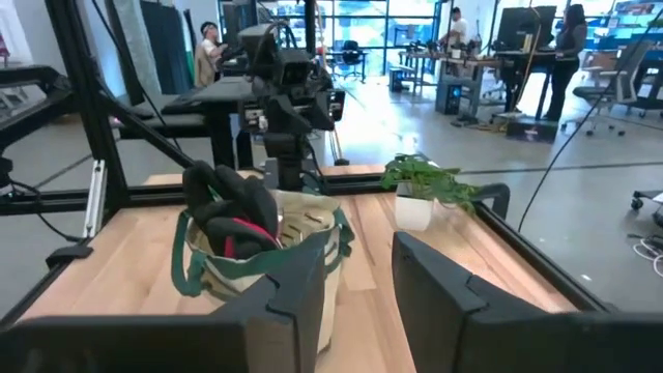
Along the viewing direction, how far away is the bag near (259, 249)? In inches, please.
12.0 in

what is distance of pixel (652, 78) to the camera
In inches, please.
163.3 in

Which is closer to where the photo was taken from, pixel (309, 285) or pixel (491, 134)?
pixel (309, 285)

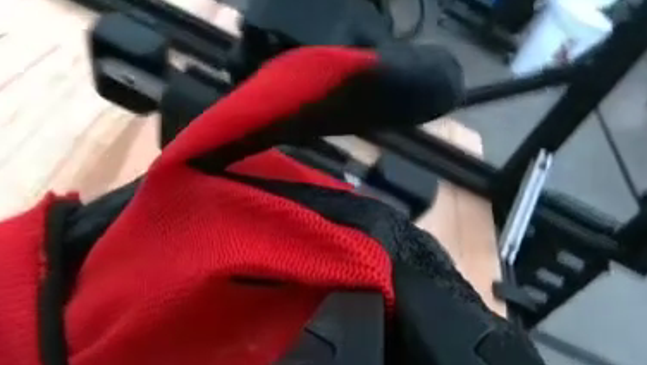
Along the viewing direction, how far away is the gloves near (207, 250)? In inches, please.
4.5 in

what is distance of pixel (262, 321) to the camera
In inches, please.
4.3 in

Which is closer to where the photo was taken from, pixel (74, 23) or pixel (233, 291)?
pixel (233, 291)

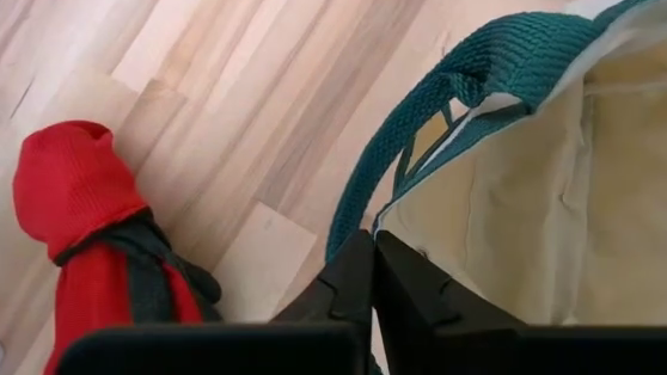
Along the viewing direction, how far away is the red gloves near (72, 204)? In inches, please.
6.9 in

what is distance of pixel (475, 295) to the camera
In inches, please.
2.7 in

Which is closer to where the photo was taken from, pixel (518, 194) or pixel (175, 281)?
pixel (175, 281)

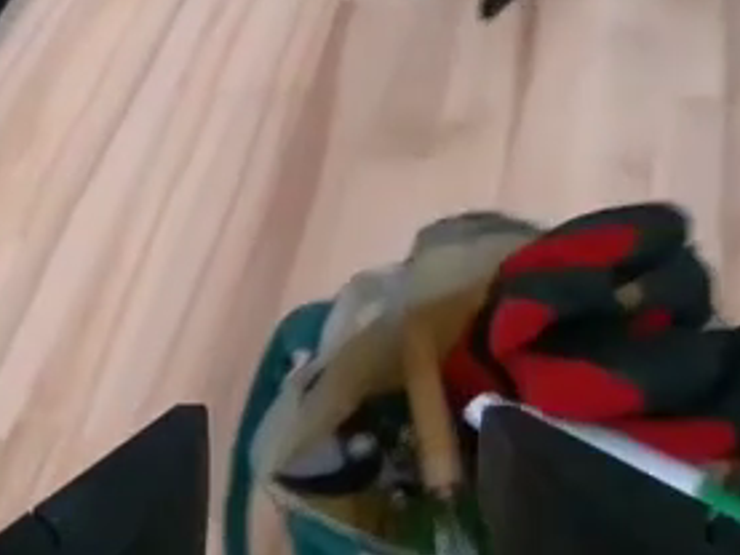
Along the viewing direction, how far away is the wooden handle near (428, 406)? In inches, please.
14.3 in

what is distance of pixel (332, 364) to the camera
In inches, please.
13.4 in

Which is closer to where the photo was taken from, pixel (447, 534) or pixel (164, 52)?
pixel (447, 534)

